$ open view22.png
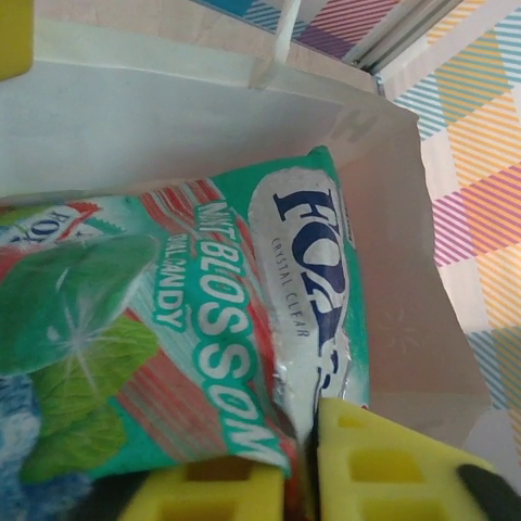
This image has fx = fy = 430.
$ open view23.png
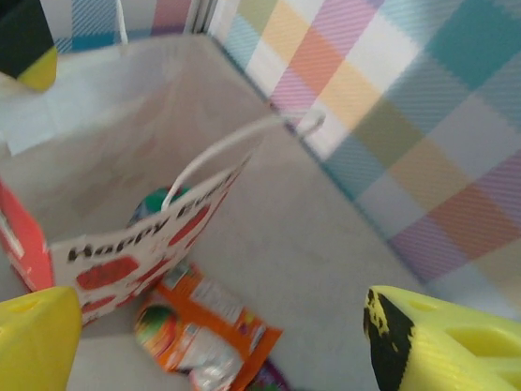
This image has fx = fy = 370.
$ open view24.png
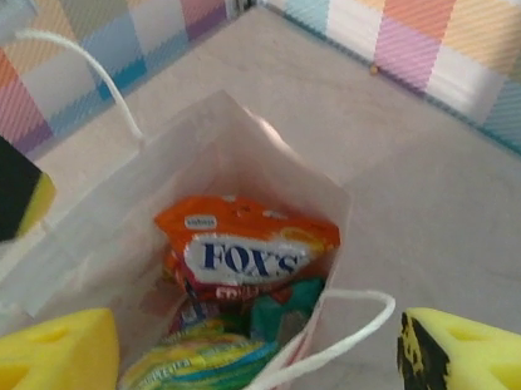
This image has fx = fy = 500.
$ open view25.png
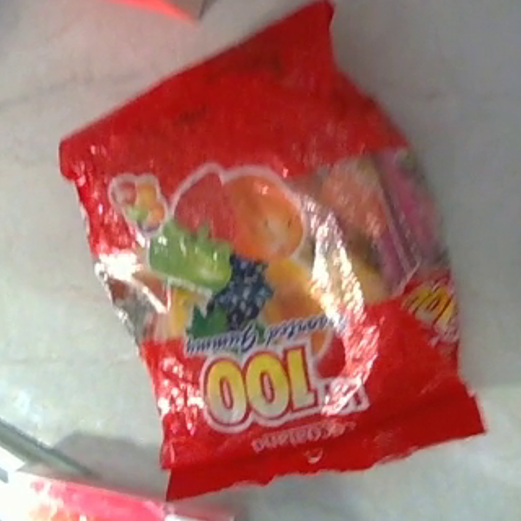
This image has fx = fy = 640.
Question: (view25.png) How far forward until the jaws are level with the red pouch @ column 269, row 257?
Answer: 5.2 in

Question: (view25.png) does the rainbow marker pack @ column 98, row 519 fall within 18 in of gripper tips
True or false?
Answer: true

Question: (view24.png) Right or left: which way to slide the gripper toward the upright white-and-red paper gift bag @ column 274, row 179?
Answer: right

